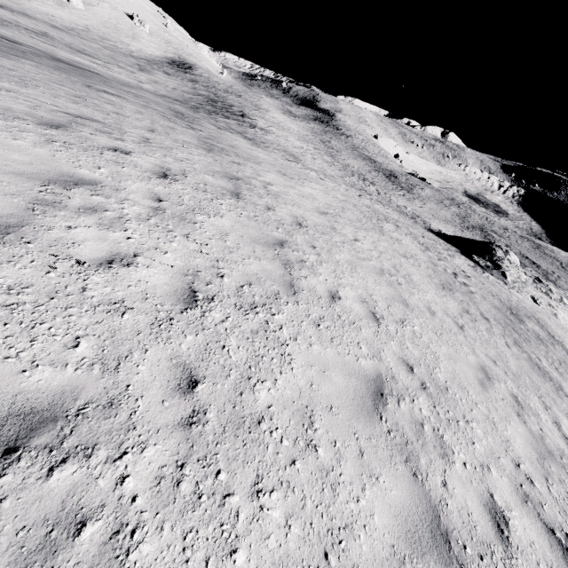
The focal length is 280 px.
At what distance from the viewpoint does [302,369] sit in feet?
13.0

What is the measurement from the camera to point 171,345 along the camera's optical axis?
324cm

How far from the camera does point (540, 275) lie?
3678cm

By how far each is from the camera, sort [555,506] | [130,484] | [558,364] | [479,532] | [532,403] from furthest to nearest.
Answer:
[558,364]
[532,403]
[555,506]
[479,532]
[130,484]

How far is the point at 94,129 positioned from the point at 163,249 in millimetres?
4823

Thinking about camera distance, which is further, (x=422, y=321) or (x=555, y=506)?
(x=422, y=321)

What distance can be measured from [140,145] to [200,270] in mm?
5134

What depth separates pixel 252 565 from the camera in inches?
82.6

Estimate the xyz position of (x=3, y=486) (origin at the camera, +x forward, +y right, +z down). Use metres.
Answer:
(1.81, -1.79, 1.29)

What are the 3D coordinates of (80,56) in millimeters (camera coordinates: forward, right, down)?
(33000, -23667, -26452)

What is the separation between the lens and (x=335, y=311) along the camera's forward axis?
5.75 metres

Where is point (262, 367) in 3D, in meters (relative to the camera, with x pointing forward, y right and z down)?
(3.63, -0.28, 1.07)

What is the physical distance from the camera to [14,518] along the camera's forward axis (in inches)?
68.2

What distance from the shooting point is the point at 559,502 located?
14.3 feet

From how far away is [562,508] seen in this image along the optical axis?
169 inches

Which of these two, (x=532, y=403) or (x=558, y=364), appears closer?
(x=532, y=403)

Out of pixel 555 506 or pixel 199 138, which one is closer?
pixel 555 506

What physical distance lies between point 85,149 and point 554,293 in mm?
38966

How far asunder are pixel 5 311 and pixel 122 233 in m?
1.97

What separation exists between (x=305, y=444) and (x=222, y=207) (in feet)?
18.7

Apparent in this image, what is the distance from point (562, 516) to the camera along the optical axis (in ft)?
13.6

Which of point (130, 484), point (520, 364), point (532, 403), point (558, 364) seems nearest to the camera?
point (130, 484)

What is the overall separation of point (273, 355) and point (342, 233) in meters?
7.94
